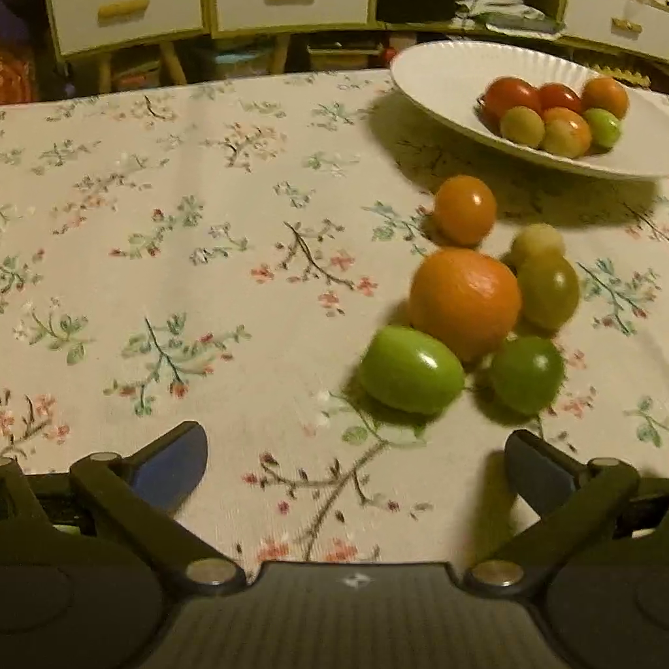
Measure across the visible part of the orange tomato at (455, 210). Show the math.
Actual size ≈ 3.0 cm
Edge pixels: (433, 206), (496, 218)
Apparent size = sqrt((496 - 433)^2 + (218 - 206)^2) = 64 px
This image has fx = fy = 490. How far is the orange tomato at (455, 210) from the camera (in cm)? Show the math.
Distance = focal length * actual size / apparent size = 490 * 3.0 / 64 = 23.0 cm
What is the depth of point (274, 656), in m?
0.045
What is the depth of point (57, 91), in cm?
98.9
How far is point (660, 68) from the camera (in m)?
1.228
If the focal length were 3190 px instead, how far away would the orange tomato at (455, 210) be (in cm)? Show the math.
Distance = focal length * actual size / apparent size = 3190 * 3.0 / 64 = 149.5 cm
